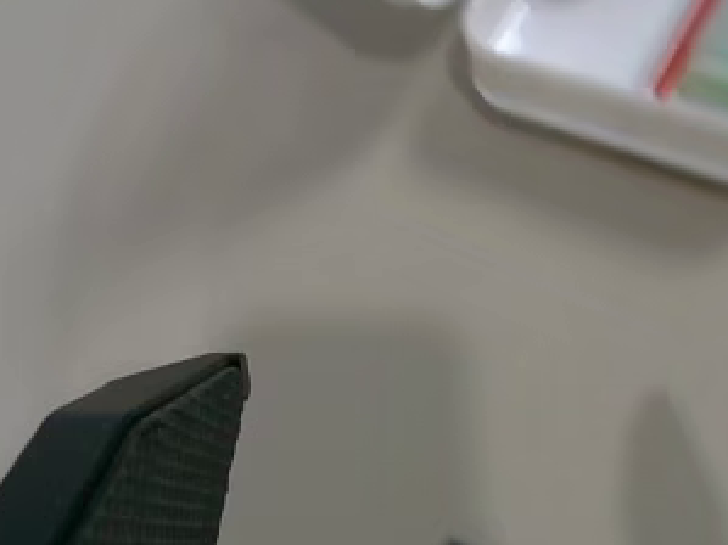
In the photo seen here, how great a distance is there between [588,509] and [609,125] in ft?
0.269

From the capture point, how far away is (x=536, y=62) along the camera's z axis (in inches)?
7.90

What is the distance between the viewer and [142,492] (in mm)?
77

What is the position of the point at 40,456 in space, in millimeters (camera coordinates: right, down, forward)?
(-24, 14, 76)

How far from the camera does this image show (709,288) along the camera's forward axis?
0.578 ft

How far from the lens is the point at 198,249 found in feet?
0.721

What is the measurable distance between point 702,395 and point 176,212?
125 mm

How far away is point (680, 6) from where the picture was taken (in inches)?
8.37

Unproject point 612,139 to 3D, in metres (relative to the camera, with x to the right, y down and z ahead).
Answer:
(0.052, -0.028, 0.199)

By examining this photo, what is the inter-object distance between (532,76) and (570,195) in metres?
0.027

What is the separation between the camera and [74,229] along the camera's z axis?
0.234 m

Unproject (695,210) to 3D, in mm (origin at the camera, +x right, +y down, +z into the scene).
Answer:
(67, -13, 189)

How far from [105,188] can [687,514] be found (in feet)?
0.503

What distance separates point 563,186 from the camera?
7.92 inches

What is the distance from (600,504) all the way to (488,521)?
20 mm

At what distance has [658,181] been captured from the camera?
19.7 cm

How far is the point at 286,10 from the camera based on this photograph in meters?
0.252
